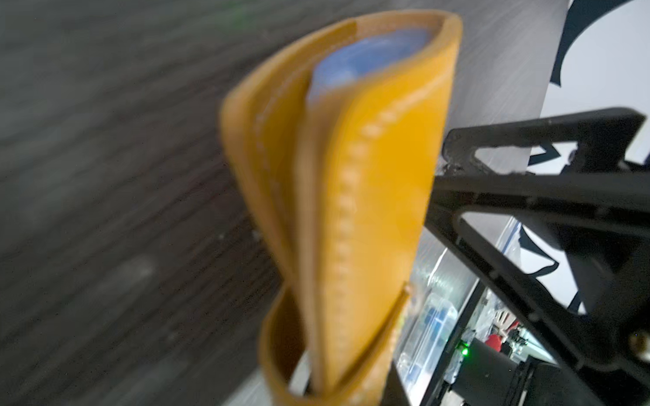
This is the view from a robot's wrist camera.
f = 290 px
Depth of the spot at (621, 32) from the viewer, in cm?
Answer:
From the viewpoint of this photo, the spot at (621, 32) is 30.6 cm away.
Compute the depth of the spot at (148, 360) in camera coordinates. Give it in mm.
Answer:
The distance between the lens and the spot at (148, 360) is 63 mm.
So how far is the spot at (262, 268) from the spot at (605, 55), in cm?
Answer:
The distance from the spot at (262, 268) to the spot at (605, 55) is 47.6 cm.
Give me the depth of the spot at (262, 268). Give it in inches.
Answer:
Relative to the camera, the spot at (262, 268) sits at a depth of 3.1 in.
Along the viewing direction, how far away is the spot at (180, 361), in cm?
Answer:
The distance between the lens and the spot at (180, 361) is 6.9 cm.
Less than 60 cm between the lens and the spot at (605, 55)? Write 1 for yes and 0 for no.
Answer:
1
